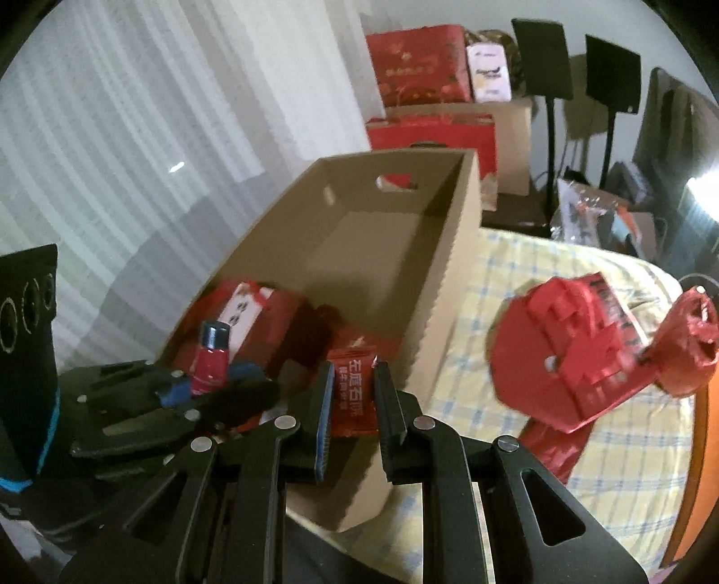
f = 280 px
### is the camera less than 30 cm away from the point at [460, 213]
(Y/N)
Y.

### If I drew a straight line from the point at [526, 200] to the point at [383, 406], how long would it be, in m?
0.745 m.

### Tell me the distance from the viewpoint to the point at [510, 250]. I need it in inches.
12.1 in.

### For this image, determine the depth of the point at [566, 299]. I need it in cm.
20.8 cm.

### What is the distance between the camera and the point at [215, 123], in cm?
30.8 cm.

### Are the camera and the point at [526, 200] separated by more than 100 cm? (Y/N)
N.

